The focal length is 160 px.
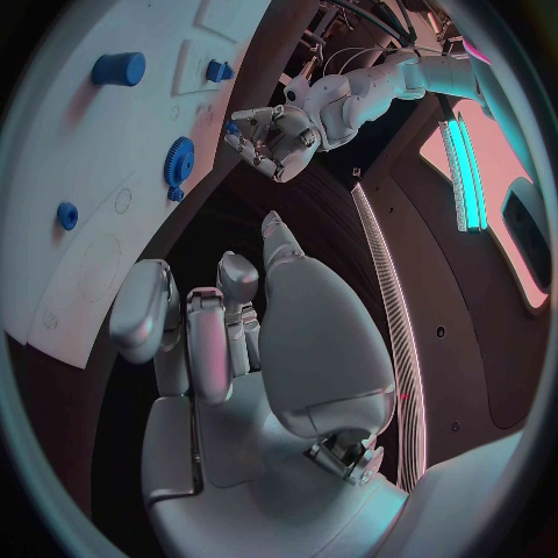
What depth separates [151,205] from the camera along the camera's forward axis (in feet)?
0.467

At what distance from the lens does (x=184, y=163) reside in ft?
0.490

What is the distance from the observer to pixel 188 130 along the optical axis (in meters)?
0.147

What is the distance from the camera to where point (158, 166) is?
0.128 metres

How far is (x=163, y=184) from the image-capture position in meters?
0.149

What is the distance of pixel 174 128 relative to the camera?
0.123 metres

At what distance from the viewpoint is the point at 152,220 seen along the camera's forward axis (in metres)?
0.154

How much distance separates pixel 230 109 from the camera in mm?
277

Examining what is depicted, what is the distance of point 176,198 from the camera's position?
0.169 metres
